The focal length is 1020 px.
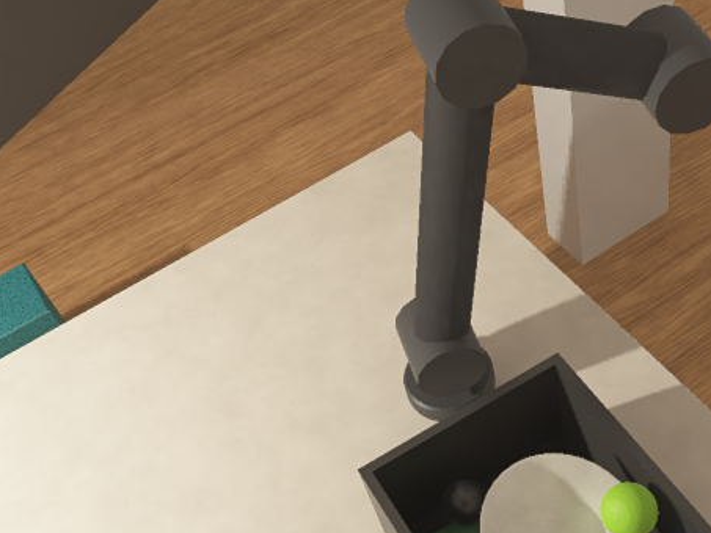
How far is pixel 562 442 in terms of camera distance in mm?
1412

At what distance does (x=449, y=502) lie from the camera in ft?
4.144

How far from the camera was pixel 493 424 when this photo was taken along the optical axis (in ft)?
4.334

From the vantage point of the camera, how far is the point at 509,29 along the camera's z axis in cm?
103.3

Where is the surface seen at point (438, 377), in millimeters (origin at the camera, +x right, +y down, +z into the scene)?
(115, 153, 1407)

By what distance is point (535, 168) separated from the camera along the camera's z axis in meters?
2.870

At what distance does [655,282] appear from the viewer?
8.245 ft

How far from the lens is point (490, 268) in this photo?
165.8cm

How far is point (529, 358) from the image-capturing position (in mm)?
1524

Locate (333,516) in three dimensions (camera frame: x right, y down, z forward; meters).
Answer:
(-0.030, 0.349, 1.421)

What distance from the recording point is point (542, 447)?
1414 mm
